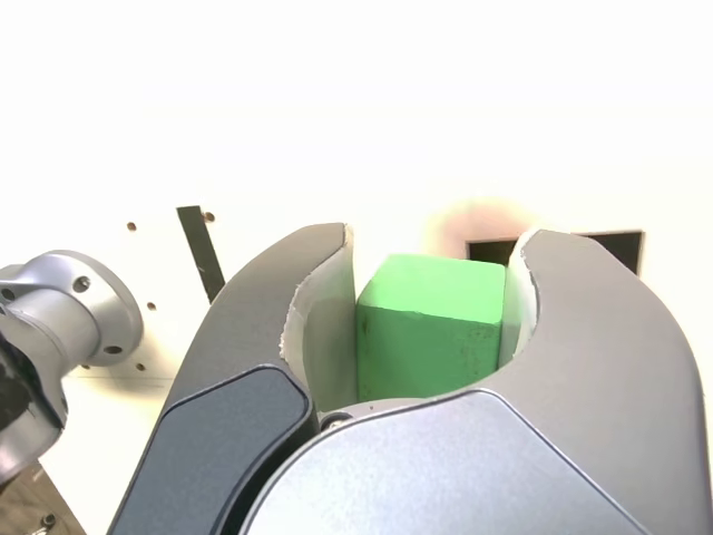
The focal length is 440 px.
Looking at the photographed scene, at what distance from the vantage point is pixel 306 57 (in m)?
0.238

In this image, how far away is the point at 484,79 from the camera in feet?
0.740

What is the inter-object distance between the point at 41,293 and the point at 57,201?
6.9cm

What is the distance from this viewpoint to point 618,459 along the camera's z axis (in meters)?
0.052

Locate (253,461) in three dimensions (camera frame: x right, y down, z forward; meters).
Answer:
(-0.014, 0.027, 0.060)

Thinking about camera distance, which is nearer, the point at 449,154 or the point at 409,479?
the point at 409,479

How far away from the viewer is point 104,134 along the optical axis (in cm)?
28.4

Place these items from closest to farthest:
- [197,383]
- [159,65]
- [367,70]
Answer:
[197,383] → [367,70] → [159,65]

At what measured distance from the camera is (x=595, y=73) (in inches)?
8.44

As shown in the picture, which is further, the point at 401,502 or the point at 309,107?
the point at 309,107

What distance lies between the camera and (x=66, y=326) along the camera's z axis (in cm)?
30.9

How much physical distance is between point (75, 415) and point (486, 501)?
491mm

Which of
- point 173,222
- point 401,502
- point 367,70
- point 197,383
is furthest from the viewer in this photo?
point 173,222

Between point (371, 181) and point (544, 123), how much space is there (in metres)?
0.099

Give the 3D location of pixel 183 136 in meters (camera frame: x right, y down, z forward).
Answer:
(-0.107, -0.083, 0.273)

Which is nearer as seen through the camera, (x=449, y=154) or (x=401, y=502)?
(x=401, y=502)

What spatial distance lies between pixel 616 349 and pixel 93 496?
0.593 meters

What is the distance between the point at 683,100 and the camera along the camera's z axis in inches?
8.34

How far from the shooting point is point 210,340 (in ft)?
0.267

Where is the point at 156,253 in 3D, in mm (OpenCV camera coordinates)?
(-144, -11, 318)

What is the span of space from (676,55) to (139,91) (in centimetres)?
29.2

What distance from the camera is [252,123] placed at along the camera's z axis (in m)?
0.260
